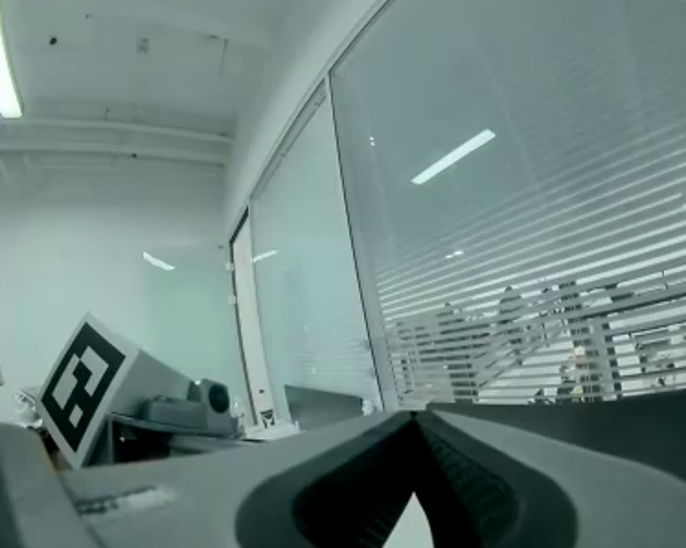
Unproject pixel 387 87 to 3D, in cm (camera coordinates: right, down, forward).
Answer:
(11.2, -58.3, 76.1)

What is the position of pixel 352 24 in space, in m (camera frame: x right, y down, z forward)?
(-0.020, -1.015, 0.919)

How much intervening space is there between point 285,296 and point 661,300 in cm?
139.6

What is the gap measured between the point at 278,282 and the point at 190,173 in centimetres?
192.0

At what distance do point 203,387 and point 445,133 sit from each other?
674mm

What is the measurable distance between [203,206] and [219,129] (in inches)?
29.48

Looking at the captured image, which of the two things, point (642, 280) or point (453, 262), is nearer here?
point (642, 280)

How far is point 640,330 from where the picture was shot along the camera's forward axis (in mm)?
268

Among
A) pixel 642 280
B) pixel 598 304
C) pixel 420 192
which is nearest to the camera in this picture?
pixel 642 280

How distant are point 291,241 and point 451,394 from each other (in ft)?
3.293

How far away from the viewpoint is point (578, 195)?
35.2 cm

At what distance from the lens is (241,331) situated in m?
2.414

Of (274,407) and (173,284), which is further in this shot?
(173,284)

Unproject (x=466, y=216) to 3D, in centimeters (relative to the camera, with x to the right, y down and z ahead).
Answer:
(26.4, -12.8, 55.3)

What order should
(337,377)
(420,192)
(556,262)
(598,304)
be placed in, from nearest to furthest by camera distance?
(598,304) < (556,262) < (420,192) < (337,377)

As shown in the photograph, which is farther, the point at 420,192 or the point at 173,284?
the point at 173,284

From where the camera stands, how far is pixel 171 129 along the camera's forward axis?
2.345 meters

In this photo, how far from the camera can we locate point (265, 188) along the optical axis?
5.621ft

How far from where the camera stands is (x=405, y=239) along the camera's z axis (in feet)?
2.334

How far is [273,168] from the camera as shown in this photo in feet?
5.269

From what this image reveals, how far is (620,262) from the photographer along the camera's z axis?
29.8cm

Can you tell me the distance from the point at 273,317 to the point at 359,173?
100.8cm

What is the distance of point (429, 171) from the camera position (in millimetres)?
635
